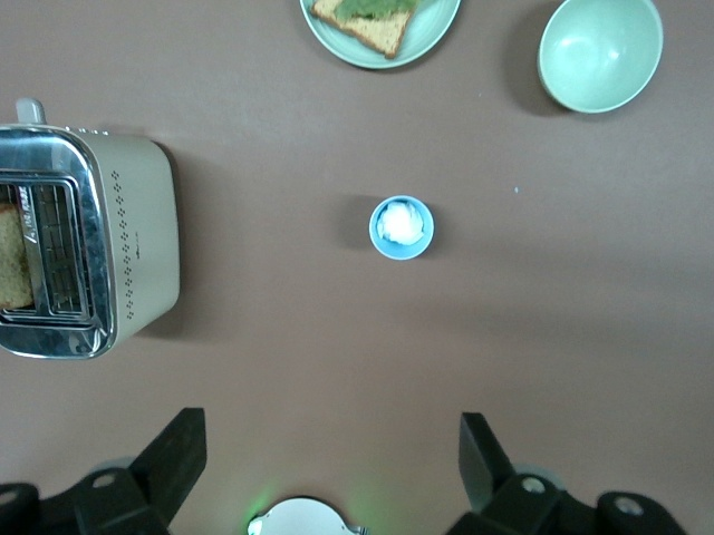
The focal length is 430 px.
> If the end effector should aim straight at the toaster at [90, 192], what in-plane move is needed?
264 millimetres to the left, 119 millimetres up
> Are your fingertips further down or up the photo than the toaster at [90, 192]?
down
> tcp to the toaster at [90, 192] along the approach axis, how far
282 millimetres
